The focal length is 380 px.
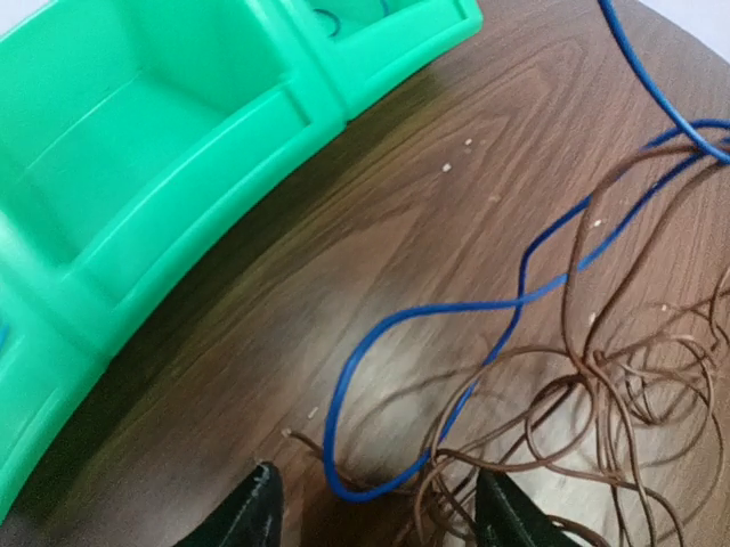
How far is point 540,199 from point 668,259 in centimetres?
7.4

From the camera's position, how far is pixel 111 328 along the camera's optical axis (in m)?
0.094

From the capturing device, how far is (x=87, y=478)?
104mm

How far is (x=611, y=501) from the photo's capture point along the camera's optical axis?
0.106 m

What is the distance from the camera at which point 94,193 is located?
0.153 meters

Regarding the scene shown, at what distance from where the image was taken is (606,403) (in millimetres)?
121

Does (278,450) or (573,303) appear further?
(573,303)

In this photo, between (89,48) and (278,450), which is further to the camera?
(89,48)

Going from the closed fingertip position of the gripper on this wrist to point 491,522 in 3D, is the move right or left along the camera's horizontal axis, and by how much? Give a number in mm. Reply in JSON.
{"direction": "right", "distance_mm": 27}

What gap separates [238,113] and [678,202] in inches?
8.68

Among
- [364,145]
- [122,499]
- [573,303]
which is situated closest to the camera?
[122,499]

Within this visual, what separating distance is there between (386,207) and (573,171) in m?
0.098

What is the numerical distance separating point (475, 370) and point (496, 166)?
95mm

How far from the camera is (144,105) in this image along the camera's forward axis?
0.586 ft

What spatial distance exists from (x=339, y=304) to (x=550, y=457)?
9.3cm

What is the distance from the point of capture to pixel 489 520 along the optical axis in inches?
3.07

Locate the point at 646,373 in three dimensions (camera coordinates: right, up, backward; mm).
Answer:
(110, -36, -126)

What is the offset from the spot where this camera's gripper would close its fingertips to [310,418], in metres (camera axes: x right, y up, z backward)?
(-0.022, 0.009, -0.026)

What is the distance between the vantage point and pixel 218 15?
0.112 m

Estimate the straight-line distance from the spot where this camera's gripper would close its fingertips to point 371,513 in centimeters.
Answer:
2.4

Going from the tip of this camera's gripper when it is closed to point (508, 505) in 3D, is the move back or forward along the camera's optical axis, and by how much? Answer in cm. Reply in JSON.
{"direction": "back", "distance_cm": 2.5}

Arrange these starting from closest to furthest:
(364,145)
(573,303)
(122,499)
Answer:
(122,499) → (573,303) → (364,145)

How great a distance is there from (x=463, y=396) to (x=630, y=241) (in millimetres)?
111

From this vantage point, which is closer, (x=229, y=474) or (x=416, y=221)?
(x=229, y=474)

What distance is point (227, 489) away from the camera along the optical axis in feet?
0.355

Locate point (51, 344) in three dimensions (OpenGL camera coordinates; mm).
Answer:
(-93, -17, -83)

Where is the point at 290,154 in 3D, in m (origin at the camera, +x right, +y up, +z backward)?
(-0.029, 0.045, -0.125)
